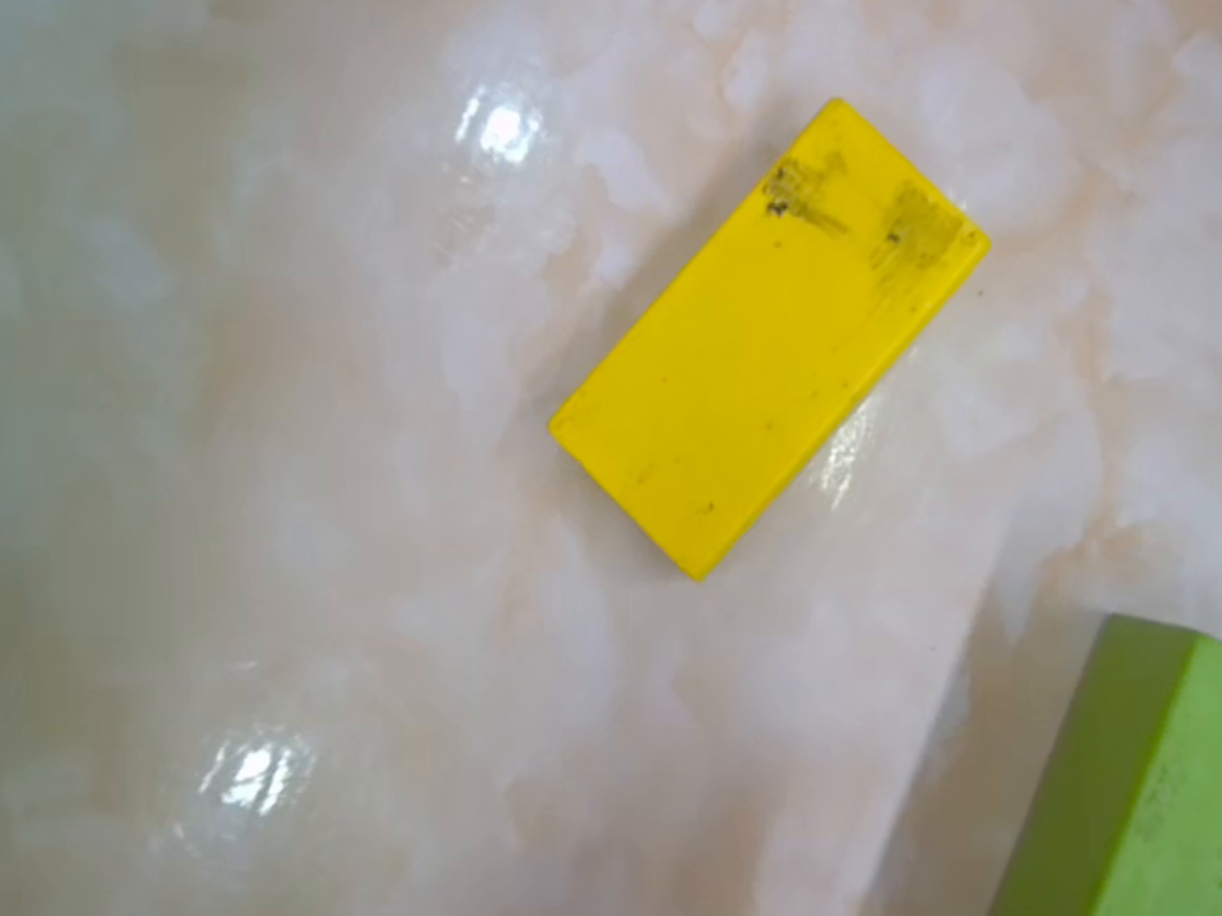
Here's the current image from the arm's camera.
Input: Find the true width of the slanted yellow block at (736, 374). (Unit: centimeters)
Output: Roughly 2.9cm.
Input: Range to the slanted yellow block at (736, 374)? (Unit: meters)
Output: Roughly 0.129m.
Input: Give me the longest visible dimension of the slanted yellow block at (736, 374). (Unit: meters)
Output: Roughly 0.059m.
